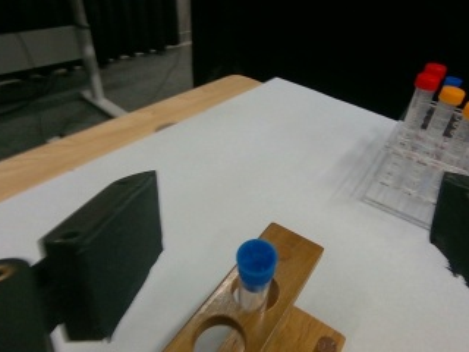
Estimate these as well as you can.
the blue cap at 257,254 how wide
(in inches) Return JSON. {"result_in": 0.6}
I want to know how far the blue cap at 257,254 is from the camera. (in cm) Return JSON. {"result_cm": 12.8}
